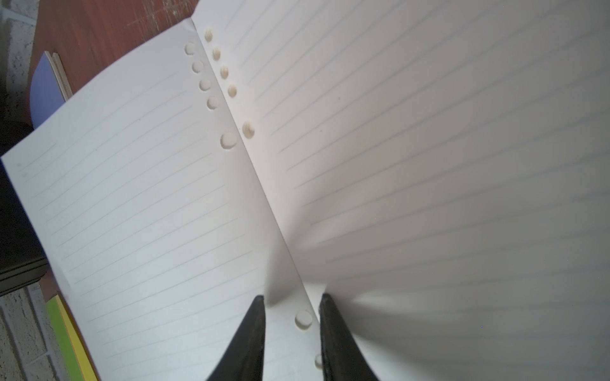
Question: If the arm was aimed at the page seen at (134, 179) but stopped at the notebook seen at (367, 151), on which side of its target did it miss, right or left?
Answer: right

Question: If I poke the page seen at (134, 179) on its right side, will it slide toward the centre of the photo?
Answer: no

